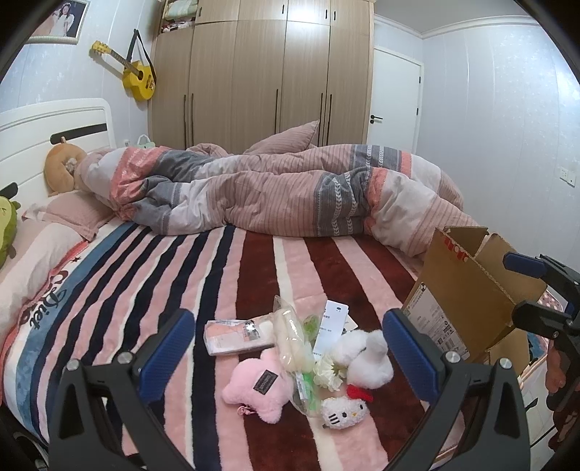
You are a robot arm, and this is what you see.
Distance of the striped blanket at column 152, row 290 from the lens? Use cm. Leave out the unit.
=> 37
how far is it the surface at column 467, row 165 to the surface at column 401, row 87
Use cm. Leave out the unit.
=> 133
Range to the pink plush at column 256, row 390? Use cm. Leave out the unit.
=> 21
